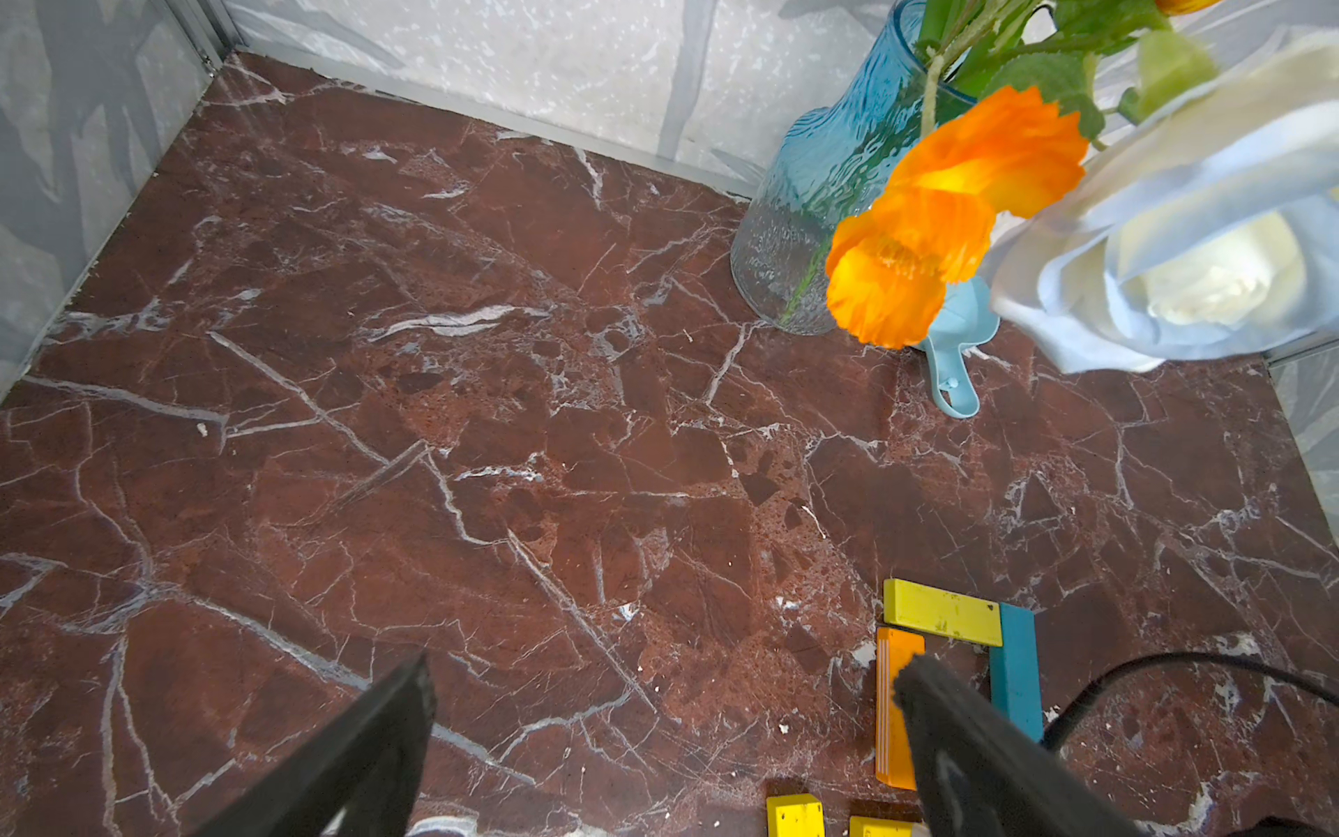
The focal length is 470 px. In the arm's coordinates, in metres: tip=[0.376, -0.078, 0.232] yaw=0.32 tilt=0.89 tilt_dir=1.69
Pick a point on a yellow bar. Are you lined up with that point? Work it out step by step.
Yellow bar: pixel (923, 608)
Where the gripper would land if lowered vertically: (582, 646)
Gap right in the picture ≈ 0.242 m
Gap up in the picture ≈ 0.021 m
Picture right, in the arm's axes = (cos(yaw), sin(yaw)) = (cos(0.32), sin(0.32)) = (0.949, 0.315)
Picture up, in the arm's axes = (-sin(yaw), cos(yaw)) = (-0.315, 0.949)
Move = gap right · picture right + gap up · picture up = 0.242 · (0.949, 0.315) + 0.021 · (-0.315, 0.949) = (0.223, 0.096) m
New position = tip + move = (0.376, -0.078) + (0.223, 0.096) = (0.599, 0.018) m
Length of the move = √(0.223² + 0.096²) = 0.243 m
Lined up (within 0.02 m)? 0.243 ≥ 0.02, so no
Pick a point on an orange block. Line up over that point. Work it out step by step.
Orange block: pixel (895, 771)
Where the gripper would land if lowered vertically: (582, 646)
Gap right in the picture ≈ 0.201 m
Gap up in the picture ≈ -0.071 m
Picture right, in the arm's axes = (cos(yaw), sin(yaw)) = (cos(0.32), sin(0.32)) = (0.949, 0.315)
Picture up, in the arm's axes = (-sin(yaw), cos(yaw)) = (-0.315, 0.949)
Move = gap right · picture right + gap up · picture up = 0.201 · (0.949, 0.315) + (-0.071) · (-0.315, 0.949) = (0.213, -0.004) m
New position = tip + move = (0.376, -0.078) + (0.213, -0.004) = (0.589, -0.082) m
Length of the move = √(0.213² + (-0.004)²) = 0.213 m
Already lined up (within 0.02 m)? 0.213 ≥ 0.02, so no
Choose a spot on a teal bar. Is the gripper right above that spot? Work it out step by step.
Teal bar: pixel (1015, 675)
Where the gripper would land if lowered vertically: (582, 646)
Gap right in the picture ≈ 0.311 m
Gap up in the picture ≈ -0.022 m
Picture right, in the arm's axes = (cos(yaw), sin(yaw)) = (cos(0.32), sin(0.32)) = (0.949, 0.315)
Picture up, in the arm's axes = (-sin(yaw), cos(yaw)) = (-0.315, 0.949)
Move = gap right · picture right + gap up · picture up = 0.311 · (0.949, 0.315) + (-0.022) · (-0.315, 0.949) = (0.302, 0.077) m
New position = tip + move = (0.376, -0.078) + (0.302, 0.077) = (0.678, -0.001) m
Length of the move = √(0.302² + 0.077²) = 0.312 m
Lined up (within 0.02 m)? 0.312 ≥ 0.02, so no
